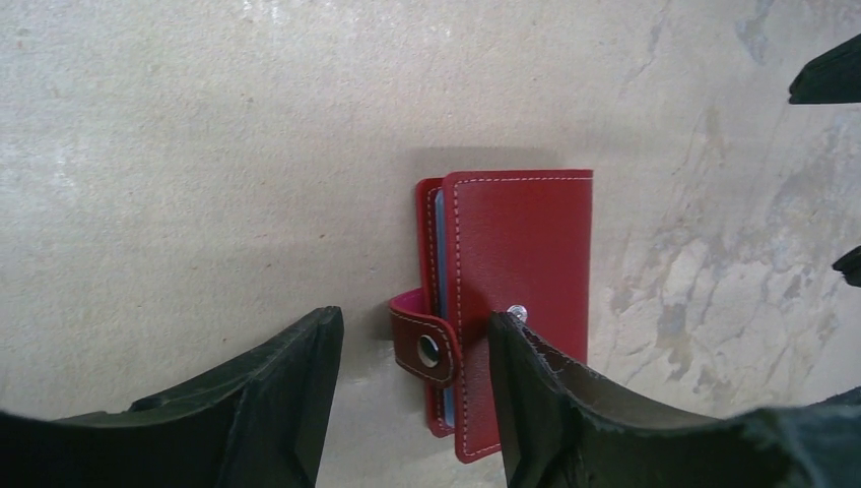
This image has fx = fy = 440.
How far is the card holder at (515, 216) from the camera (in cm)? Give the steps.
Real size ≈ 10.5 cm
Opposite edges: (483, 456), (493, 171)
Size in pixels = √((493 − 483)² + (456 − 171)²) = 285 px
Depth = focal length × real size / size in pixels = 440 × 10.5 / 285 = 16.2 cm
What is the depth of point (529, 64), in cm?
18.0
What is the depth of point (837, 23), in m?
0.28
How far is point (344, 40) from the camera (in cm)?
14.6
